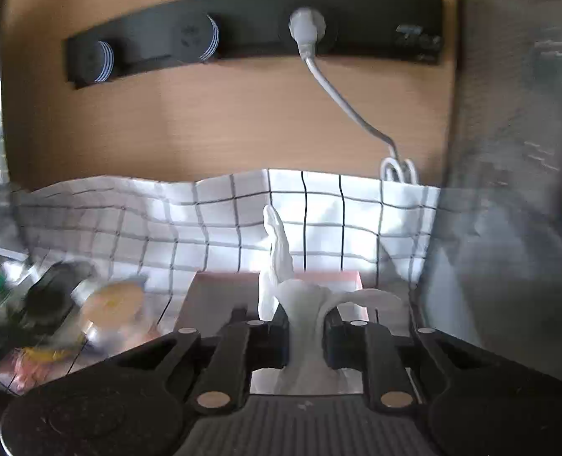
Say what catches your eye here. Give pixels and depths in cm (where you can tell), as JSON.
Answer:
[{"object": "black power strip", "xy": [251, 33], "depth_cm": 29.4}, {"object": "pink box", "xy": [343, 277], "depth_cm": 36.5}, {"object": "white cable", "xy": [343, 104]}, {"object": "checked cloth", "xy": [218, 221], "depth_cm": 41.5}, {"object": "white glove", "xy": [289, 292]}]

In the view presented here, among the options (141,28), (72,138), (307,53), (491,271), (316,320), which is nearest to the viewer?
(316,320)

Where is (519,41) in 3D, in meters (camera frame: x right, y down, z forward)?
(0.154, -0.128, 0.132)

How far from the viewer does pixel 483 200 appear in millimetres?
210

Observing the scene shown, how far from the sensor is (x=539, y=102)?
4.97 inches

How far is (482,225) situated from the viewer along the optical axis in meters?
0.21

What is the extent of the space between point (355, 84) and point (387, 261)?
22.1 centimetres

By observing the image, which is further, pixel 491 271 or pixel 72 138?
pixel 72 138

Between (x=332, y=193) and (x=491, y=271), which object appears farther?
(x=332, y=193)

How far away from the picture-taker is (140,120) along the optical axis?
0.39 m

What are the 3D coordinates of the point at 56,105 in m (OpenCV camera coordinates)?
(-0.380, -0.204, 0.387)

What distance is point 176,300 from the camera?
0.41 meters

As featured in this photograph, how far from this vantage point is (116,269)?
41.1 cm

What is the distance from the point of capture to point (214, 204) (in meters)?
0.40

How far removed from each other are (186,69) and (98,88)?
0.15 m

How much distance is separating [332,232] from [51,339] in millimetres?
411

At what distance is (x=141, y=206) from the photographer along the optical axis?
0.42 meters

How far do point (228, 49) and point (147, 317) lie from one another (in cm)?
30.4
